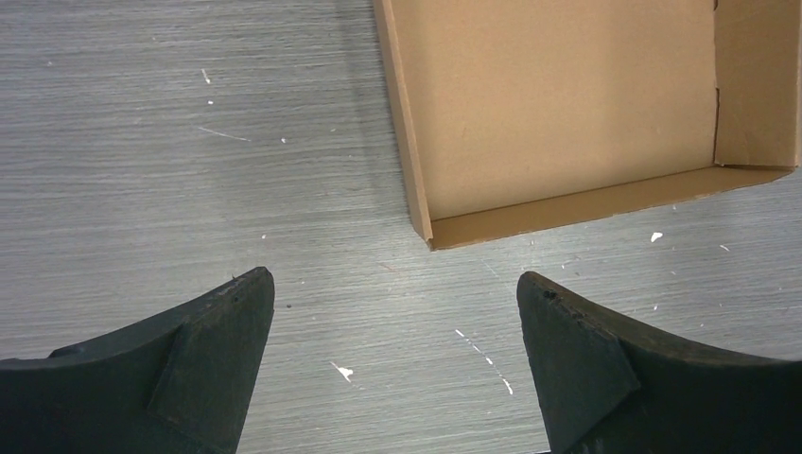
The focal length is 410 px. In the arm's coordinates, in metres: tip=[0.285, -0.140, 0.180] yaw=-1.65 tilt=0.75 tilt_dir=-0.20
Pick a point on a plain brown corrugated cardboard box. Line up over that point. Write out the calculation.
Plain brown corrugated cardboard box: at (585, 111)
Spot straight below the gripper: (372, 225)
Error right in the picture ~ 0.164 m
Error up in the picture ~ 0.088 m
Picture right, in the arm's axes = (cos(yaw), sin(yaw)) = (cos(-1.65), sin(-1.65)) = (-0.079, -0.997)
Picture up, in the arm's axes = (-sin(yaw), cos(yaw)) = (0.997, -0.079)
Move = error right * picture right + error up * picture up = 0.164 * (-0.079, -0.997) + 0.088 * (0.997, -0.079) = (0.075, -0.170) m
New position = tip + move = (0.285, -0.140) + (0.075, -0.170) = (0.360, -0.310) m
Distance to move = sqrt(0.075**2 + (-0.170)**2) = 0.186 m
Lined up before the move (within 0.02 m)? 0.186 >= 0.02, so no
